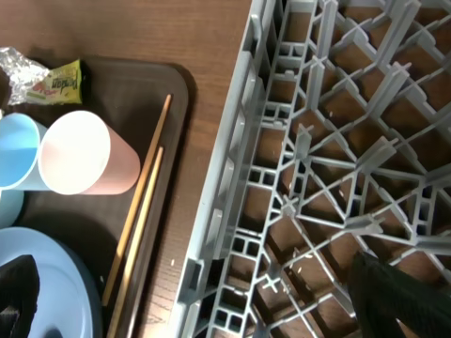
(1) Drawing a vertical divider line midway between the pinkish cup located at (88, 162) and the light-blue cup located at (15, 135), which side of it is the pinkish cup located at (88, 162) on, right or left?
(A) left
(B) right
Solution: (B)
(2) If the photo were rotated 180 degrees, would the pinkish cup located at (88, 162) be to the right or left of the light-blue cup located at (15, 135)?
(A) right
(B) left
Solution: (B)
